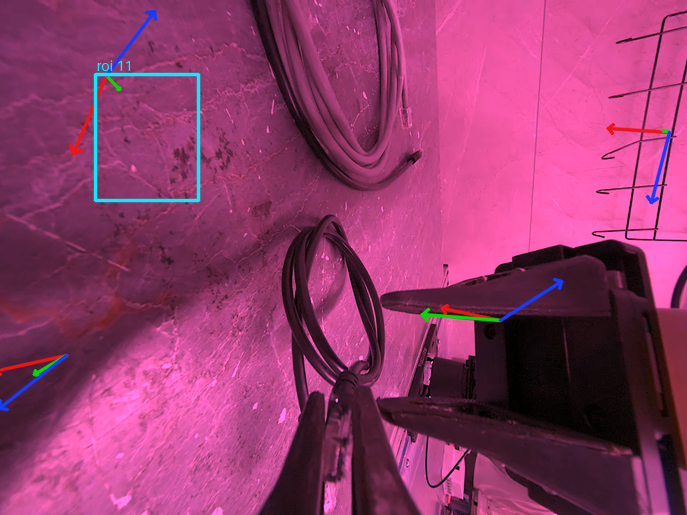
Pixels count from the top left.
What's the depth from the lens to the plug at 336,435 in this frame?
roughly 0.077 m
